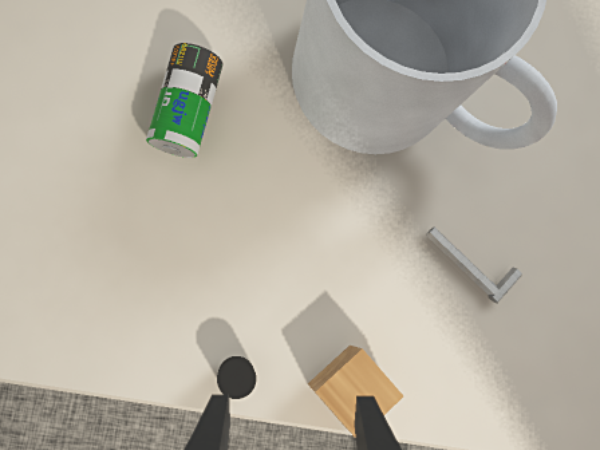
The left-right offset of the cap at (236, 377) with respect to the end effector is 26 millimetres left.
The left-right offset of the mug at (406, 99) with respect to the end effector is 46 millimetres right.
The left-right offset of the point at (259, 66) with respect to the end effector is 17 millimetres left.
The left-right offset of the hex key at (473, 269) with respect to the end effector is 96 millimetres right.
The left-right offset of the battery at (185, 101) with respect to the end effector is 51 millimetres left.
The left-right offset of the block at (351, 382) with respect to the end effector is 28 millimetres right.
